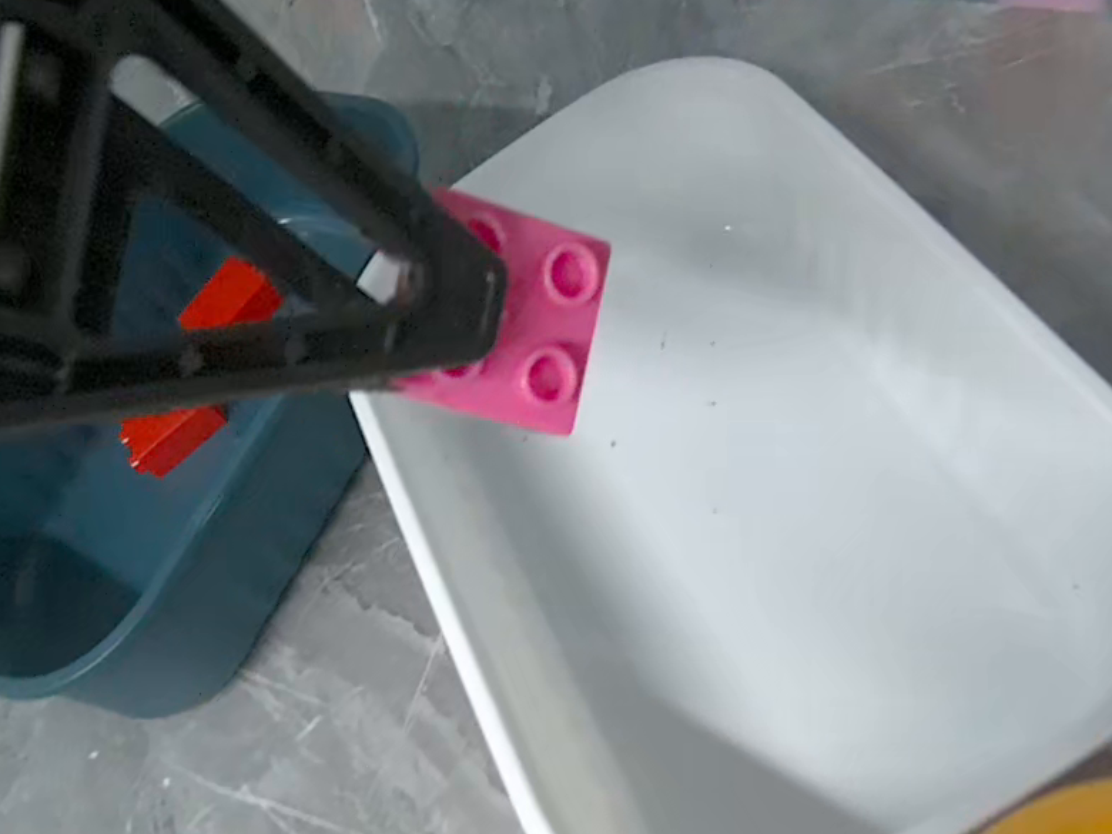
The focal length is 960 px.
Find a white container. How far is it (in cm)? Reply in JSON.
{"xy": [811, 605], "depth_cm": 28.8}
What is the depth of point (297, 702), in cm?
34.7
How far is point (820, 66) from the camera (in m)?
0.393
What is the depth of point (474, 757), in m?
0.311
